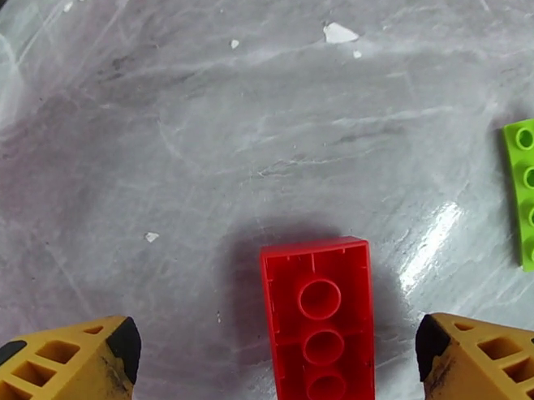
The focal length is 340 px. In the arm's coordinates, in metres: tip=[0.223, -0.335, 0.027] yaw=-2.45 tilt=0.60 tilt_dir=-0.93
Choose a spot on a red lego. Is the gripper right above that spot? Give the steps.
Red lego: pixel (315, 281)
Spot straight below the gripper: (287, 332)
Error right in the picture ~ 0.008 m
Error up in the picture ~ 0.017 m
Picture right, in the arm's axes = (cos(yaw), sin(yaw)) = (cos(-2.45), sin(-2.45)) = (-0.770, -0.638)
Picture up, in the arm's axes = (-sin(yaw), cos(yaw)) = (0.638, -0.770)
Move = error right * picture right + error up * picture up = 0.008 * (-0.770, -0.638) + 0.017 * (0.638, -0.770) = (0.005, -0.018) m
Target = tip + move = (0.223, -0.335) + (0.005, -0.018) = (0.228, -0.353) m
Length of the move = sqrt(0.005**2 + (-0.018)**2) = 0.019 m
Lined up (within 0.02 m)? 0.019 < 0.02, so yes
